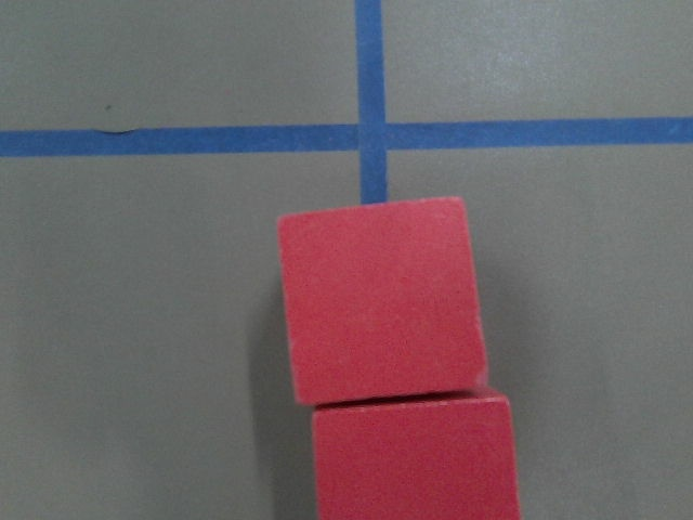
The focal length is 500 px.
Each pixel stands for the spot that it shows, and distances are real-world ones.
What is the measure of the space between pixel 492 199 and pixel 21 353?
0.615ft

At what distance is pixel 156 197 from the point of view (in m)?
0.192

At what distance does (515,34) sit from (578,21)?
0.025 m

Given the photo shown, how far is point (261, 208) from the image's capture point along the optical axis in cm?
19.0

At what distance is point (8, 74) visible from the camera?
19.8 centimetres

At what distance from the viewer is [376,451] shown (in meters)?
0.128

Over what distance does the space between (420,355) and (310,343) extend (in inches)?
1.18

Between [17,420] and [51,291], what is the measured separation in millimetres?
50

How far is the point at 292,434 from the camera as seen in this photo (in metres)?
0.183

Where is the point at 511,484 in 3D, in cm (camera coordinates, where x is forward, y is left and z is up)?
(12.5, -4.1, -5.7)

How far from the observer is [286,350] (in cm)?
18.5

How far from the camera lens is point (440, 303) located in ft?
0.441

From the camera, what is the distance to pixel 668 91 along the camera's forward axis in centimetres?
18.9

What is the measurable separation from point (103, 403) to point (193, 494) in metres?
0.048

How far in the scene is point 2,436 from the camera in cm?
18.7

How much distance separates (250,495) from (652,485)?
14.4 cm

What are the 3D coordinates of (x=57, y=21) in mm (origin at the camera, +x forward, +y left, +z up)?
(199, 116, 95)

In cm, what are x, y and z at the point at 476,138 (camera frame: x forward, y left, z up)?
(18.9, -4.9, 4.6)
